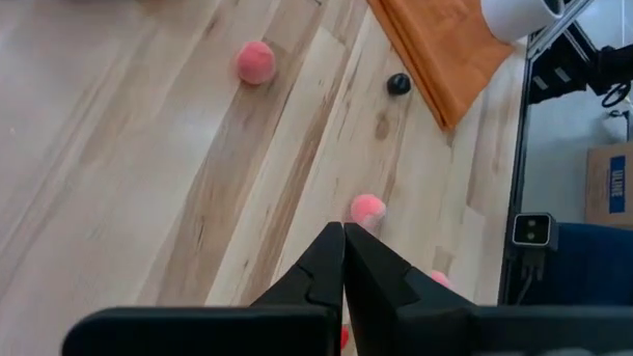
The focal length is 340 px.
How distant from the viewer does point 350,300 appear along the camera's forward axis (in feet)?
0.294

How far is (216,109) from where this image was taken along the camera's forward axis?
0.879 ft

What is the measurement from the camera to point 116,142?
22.8 centimetres

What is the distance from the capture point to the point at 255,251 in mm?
270

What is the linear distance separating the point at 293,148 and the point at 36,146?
0.179m

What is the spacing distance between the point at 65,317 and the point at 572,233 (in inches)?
22.46

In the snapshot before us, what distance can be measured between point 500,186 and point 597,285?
164mm

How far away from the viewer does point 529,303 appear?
441mm

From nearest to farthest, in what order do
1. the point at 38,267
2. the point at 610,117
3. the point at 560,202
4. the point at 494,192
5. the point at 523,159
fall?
1. the point at 38,267
2. the point at 494,192
3. the point at 523,159
4. the point at 560,202
5. the point at 610,117

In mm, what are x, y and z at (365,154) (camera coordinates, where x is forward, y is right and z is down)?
(346, 51, -24)

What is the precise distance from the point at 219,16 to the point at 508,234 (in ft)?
1.454

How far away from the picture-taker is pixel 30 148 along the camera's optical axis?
20.3 centimetres

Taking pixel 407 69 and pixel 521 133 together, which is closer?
pixel 407 69

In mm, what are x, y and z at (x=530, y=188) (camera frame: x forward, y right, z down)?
(2571, 1655, 80)

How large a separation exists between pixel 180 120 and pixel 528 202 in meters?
2.839

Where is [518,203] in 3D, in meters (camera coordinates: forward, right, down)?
(0.484, 0.293, 0.038)

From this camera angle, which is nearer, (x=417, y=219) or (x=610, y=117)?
(x=417, y=219)

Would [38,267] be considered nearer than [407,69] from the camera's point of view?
Yes

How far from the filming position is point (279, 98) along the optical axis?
301 millimetres

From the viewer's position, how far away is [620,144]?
9.917 feet

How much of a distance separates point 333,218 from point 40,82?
237 millimetres

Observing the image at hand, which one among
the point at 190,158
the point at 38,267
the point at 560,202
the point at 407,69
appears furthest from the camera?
the point at 560,202

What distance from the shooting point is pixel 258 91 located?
29.1 cm
